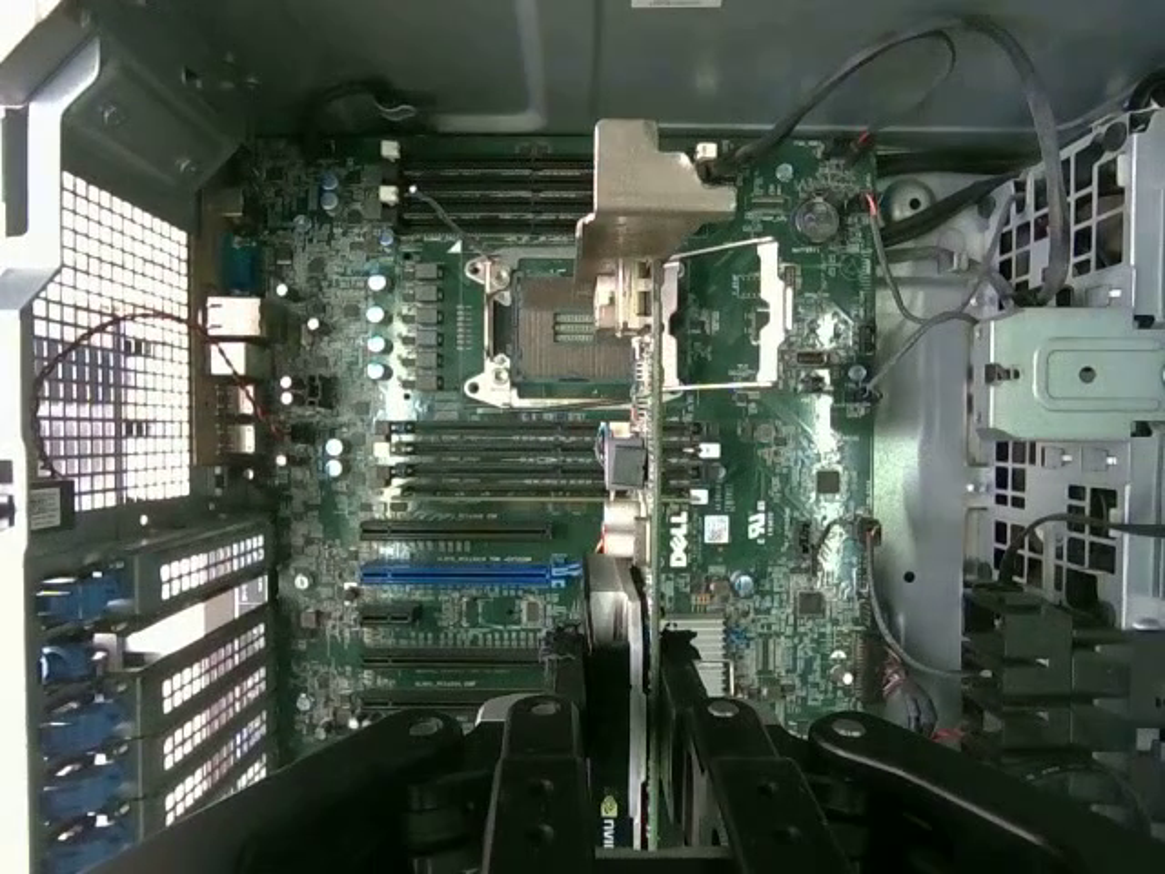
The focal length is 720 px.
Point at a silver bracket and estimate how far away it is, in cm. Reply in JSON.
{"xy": [1058, 374], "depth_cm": 25.8}
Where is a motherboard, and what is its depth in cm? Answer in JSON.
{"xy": [463, 463], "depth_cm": 33.9}
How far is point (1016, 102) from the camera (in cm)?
29.8
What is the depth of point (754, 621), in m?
0.342
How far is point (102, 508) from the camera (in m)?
0.241
